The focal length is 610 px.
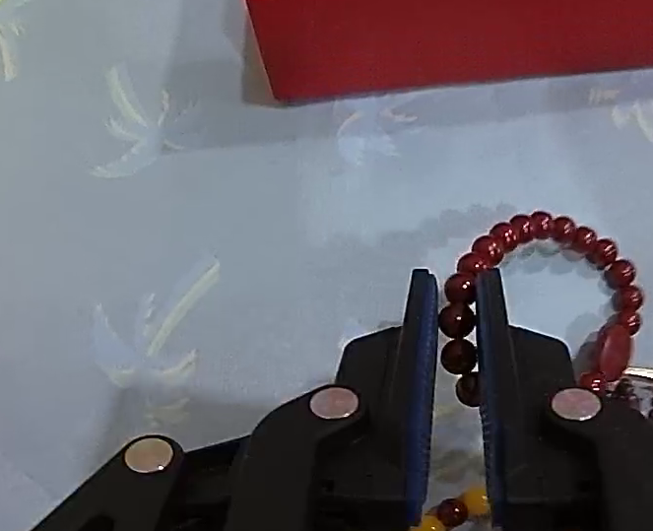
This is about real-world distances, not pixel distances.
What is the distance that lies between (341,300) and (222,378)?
39 mm

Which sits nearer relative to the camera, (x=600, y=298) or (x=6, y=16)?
(x=600, y=298)

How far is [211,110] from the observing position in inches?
7.68

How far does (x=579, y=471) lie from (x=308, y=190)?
0.129 meters

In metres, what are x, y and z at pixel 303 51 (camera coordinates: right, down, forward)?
(-0.008, -0.061, 0.168)

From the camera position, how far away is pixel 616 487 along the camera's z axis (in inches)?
2.24

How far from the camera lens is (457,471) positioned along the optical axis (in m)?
0.146

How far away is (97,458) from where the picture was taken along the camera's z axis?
0.515 ft

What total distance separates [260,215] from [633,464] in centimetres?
13.6

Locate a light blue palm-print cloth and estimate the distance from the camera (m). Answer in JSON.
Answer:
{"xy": [79, 238], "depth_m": 0.182}

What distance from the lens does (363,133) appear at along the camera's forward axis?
7.30 inches

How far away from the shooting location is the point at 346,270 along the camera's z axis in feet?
0.557

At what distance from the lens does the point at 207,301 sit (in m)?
0.171

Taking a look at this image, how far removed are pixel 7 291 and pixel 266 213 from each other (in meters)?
0.090

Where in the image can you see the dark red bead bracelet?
(613,268)

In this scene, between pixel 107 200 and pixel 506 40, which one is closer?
pixel 506 40

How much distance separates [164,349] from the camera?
0.167 meters

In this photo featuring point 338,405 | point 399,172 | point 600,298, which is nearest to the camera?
point 338,405

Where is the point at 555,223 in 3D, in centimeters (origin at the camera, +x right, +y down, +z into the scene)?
(6.2, -1.0, 15.7)
